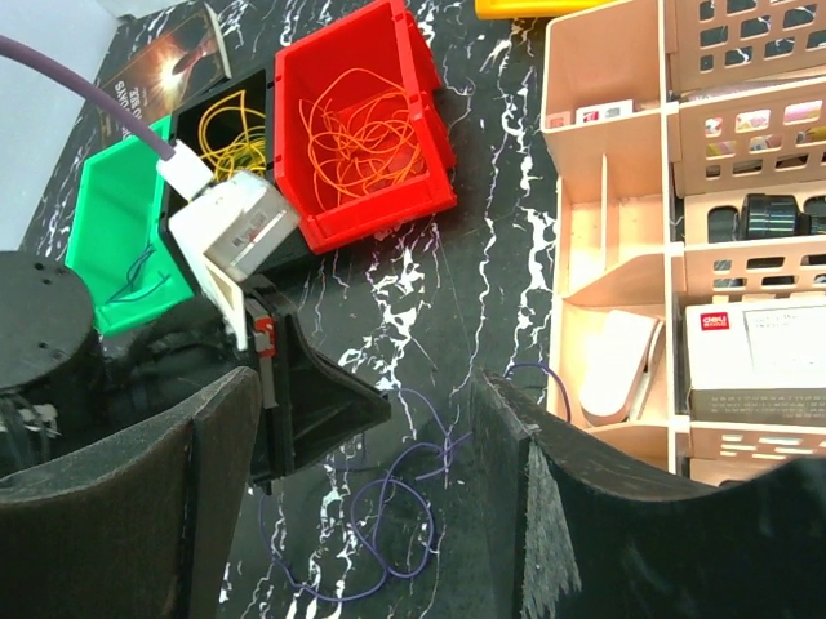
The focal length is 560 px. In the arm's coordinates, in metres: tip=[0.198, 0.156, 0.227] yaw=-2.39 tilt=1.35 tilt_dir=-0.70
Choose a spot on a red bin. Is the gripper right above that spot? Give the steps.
Red bin: at (345, 70)
Where the gripper would land: (555, 485)
Error right in the image ≈ -0.119 m
Error up in the image ≈ 0.353 m
Image right, in the arm's axes = (cos(yaw), sin(yaw)) = (cos(-2.39), sin(-2.39)) = (-0.731, -0.683)
Image up, in the arm's axes = (-sin(yaw), cos(yaw)) = (0.683, -0.731)
Move = error right · image right + error up · image up = -0.119 · (-0.731, -0.683) + 0.353 · (0.683, -0.731) = (0.328, -0.177) m
Target = tip + move = (0.198, 0.156) + (0.328, -0.177) = (0.526, -0.021) m
Length of the move = √(0.328² + (-0.177)²) = 0.373 m
Lined up (within 0.02 m)? 0.373 ≥ 0.02, so no
